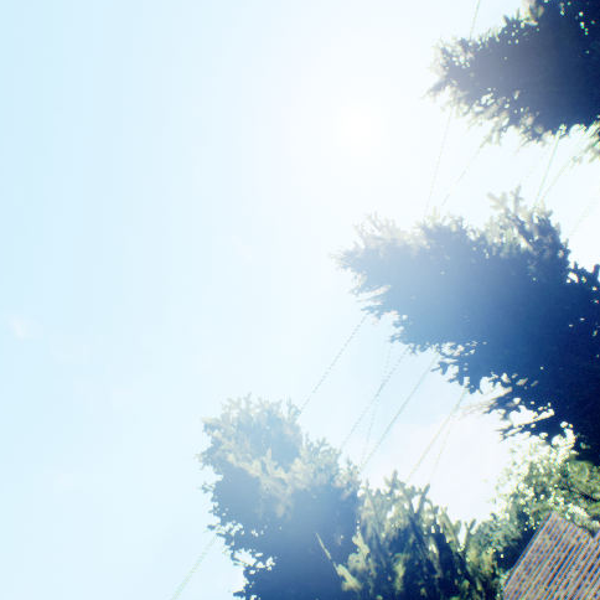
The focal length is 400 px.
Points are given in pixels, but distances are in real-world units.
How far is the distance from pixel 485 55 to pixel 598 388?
829cm

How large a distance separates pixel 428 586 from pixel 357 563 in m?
1.06

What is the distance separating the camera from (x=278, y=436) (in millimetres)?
8555

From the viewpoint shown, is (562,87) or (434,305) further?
(562,87)

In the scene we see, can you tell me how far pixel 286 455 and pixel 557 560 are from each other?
23.5 m

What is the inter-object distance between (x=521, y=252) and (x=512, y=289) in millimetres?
1882

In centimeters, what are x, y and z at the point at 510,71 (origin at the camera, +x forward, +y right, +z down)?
(896, 456, -495)

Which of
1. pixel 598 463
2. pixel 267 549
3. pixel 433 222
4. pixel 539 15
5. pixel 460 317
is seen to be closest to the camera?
pixel 598 463

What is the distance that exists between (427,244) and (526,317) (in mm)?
2400

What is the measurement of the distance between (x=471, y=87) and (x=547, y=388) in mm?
6828

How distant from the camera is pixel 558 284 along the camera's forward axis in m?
5.86

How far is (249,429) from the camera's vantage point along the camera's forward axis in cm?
828

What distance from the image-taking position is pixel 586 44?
7.96m

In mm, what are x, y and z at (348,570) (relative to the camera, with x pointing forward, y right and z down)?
(5883, 737, 4132)

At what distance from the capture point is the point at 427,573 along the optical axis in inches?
248

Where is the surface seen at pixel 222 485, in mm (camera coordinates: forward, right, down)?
(7796, -1568, 3749)

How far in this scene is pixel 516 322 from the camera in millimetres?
5993

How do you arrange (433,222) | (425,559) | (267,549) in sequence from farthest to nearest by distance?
(433,222) → (267,549) → (425,559)

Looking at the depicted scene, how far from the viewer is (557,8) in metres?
9.09

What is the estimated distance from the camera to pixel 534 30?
27.8 feet

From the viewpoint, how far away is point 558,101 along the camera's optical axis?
9054 mm

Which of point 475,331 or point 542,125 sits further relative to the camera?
point 542,125
